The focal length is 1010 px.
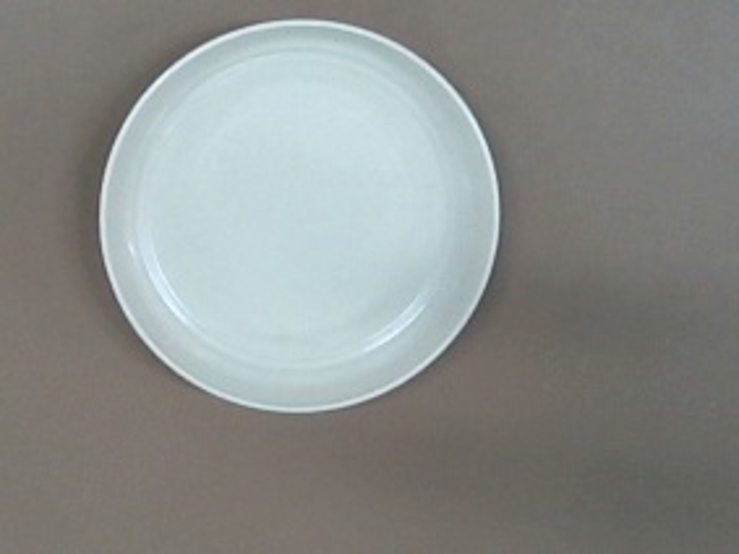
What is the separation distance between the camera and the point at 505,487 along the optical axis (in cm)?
57.6

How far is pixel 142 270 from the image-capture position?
51.4 cm

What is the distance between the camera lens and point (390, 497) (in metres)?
0.572

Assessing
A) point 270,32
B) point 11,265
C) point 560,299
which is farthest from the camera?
point 560,299

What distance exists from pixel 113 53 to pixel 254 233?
0.115 metres

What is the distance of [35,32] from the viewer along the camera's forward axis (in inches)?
19.28

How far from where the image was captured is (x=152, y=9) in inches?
19.43

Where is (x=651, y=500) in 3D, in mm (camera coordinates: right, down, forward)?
(157, 126, 587)

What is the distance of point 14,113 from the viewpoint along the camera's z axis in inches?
19.61

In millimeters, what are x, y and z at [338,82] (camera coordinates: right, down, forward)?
(-17, -96, 504)

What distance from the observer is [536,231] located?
0.542 m

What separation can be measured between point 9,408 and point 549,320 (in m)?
0.298

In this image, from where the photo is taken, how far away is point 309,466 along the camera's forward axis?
56.2cm

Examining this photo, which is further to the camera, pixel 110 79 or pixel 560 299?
pixel 560 299

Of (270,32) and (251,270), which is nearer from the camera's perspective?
(270,32)

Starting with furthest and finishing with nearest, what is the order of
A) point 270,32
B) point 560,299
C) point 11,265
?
point 560,299 > point 11,265 > point 270,32

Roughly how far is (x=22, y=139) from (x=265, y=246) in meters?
0.136

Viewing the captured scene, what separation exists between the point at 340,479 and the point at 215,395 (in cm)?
8.6

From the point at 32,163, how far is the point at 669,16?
0.329 metres

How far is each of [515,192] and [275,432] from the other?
18.2cm

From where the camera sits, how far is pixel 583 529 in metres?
0.588

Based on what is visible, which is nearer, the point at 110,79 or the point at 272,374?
the point at 110,79

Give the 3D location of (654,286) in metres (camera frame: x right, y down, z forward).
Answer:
(0.149, 0.005, 0.556)
